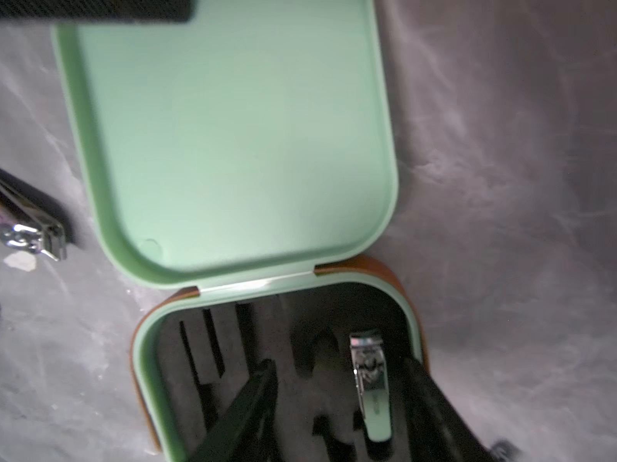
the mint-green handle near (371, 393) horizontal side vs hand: Right
